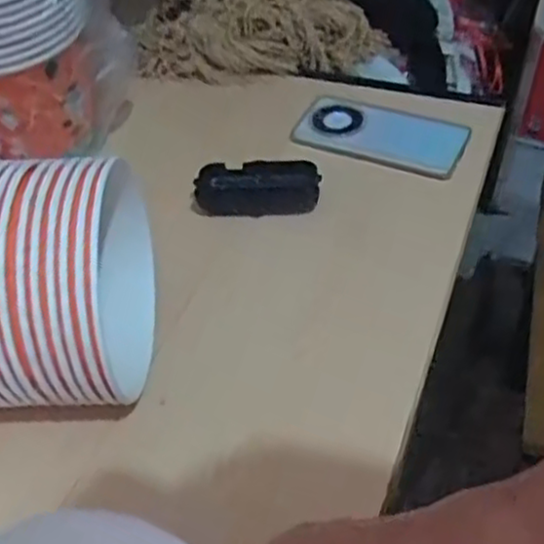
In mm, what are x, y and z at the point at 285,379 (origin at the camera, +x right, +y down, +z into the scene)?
(10, 80, 544)

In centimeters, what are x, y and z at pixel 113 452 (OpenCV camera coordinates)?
(-10.9, 12.4, 50.5)

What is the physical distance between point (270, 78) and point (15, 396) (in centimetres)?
45.0

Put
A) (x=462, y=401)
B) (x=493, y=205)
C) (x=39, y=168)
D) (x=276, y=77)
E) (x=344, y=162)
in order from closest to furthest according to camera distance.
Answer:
1. (x=39, y=168)
2. (x=344, y=162)
3. (x=276, y=77)
4. (x=462, y=401)
5. (x=493, y=205)

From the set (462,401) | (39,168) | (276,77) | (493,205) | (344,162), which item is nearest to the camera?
(39,168)

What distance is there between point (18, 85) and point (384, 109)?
0.351 meters

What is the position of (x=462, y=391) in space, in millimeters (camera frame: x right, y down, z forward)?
(281, 176, 1079)

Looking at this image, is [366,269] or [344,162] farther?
[344,162]

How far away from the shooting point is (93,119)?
70.0cm

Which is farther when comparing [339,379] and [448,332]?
[448,332]

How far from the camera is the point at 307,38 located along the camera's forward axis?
81.3 cm

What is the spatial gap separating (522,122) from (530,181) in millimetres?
118

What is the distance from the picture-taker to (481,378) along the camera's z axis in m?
1.089

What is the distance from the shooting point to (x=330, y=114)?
73.4 centimetres

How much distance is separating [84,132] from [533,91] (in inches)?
34.39

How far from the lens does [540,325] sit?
0.808 metres

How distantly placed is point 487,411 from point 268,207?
597 millimetres

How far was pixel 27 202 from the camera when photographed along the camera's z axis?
1.588ft

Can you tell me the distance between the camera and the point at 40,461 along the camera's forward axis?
0.501m

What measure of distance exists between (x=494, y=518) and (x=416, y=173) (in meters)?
0.443

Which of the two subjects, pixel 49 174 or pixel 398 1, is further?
pixel 398 1

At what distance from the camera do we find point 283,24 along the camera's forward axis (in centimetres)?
80.2

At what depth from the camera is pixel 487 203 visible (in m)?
1.419
